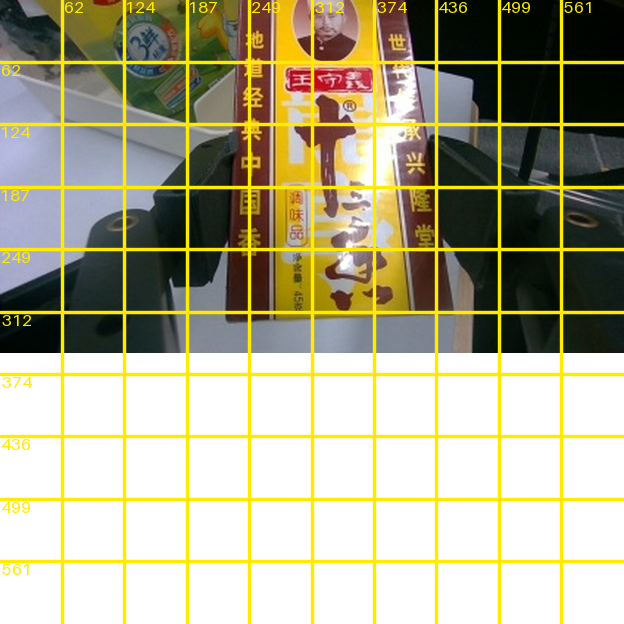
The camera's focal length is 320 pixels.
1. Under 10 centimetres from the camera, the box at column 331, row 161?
Yes
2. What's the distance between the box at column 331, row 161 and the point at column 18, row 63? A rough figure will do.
31 centimetres
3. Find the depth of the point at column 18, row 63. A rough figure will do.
26 centimetres
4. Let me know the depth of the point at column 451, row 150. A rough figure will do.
8 centimetres
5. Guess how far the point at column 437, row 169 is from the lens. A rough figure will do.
8 centimetres
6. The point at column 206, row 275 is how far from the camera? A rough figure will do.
7 centimetres
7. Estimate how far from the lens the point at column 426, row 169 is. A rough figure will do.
9 centimetres
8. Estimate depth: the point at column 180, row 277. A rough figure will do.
7 centimetres
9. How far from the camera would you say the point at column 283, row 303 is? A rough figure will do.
7 centimetres
